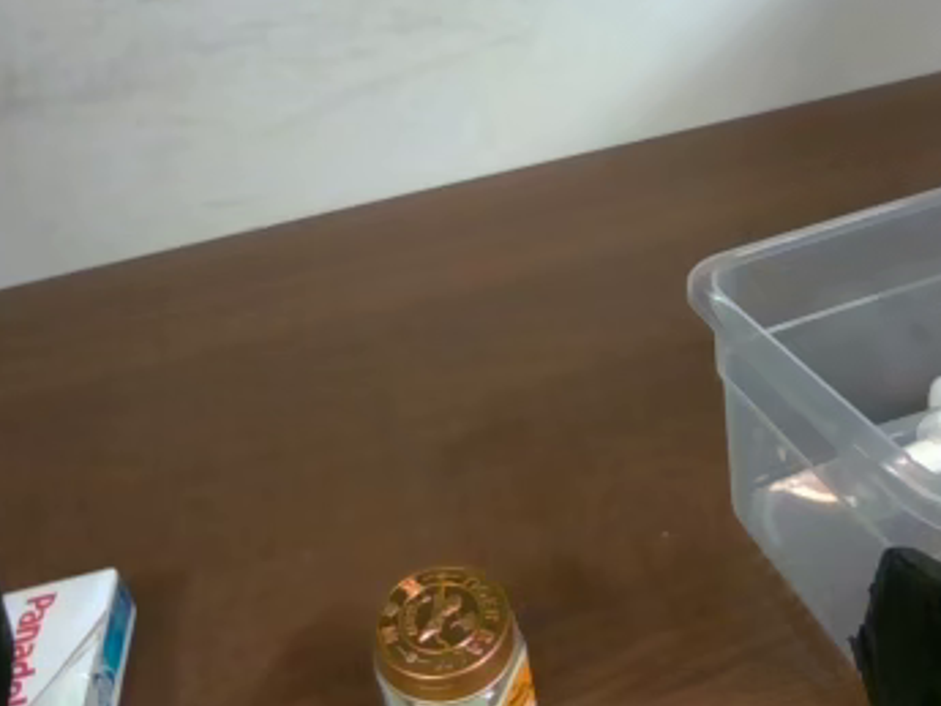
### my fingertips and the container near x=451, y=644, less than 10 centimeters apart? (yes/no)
No

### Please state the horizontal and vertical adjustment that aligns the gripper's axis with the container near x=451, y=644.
Right by 0.2 centimeters, down by 11.8 centimeters

